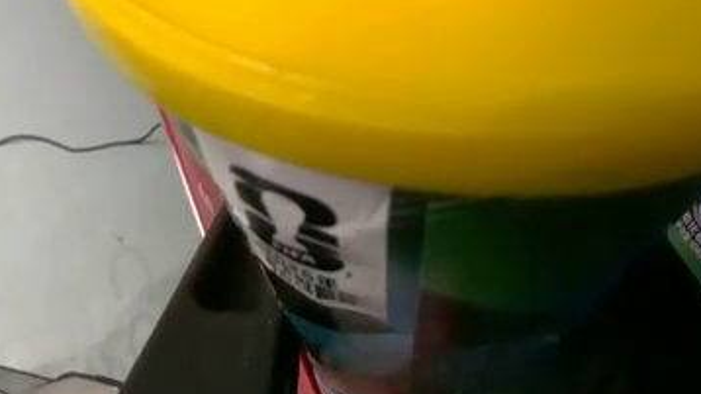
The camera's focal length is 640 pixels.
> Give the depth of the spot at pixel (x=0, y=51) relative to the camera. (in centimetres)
Maybe 144.0 cm.
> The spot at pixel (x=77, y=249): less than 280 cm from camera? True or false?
True.
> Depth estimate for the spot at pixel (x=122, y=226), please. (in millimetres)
Roughly 1290 mm from the viewpoint.
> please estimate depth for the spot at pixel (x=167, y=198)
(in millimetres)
That's 1306 mm.
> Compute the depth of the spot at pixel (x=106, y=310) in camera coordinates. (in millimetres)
Roughly 1217 mm.
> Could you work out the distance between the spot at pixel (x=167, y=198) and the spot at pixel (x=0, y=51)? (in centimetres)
Estimated: 54.7 cm.
